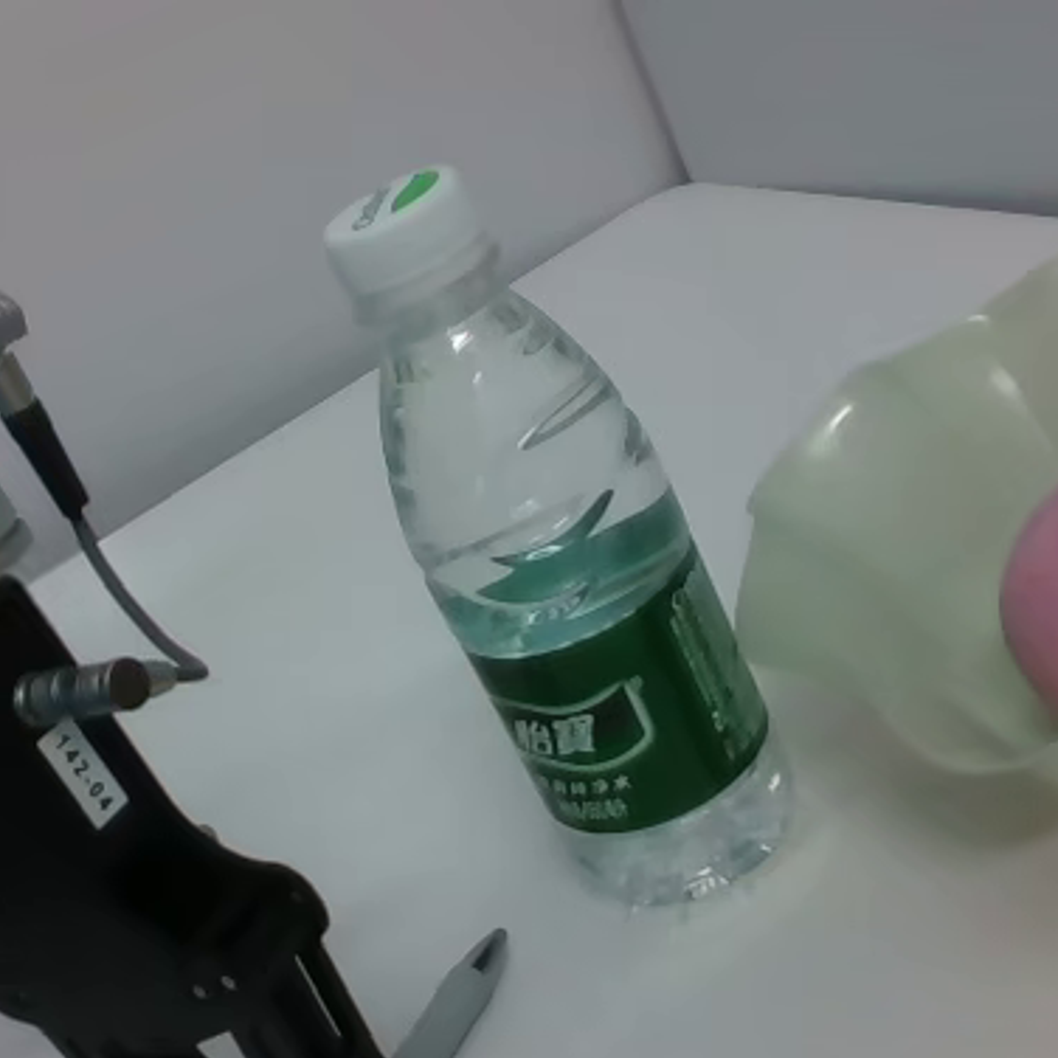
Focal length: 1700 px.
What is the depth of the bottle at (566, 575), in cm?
39.4
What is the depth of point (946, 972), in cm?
36.2
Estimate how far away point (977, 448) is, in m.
0.465
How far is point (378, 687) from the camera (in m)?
0.575
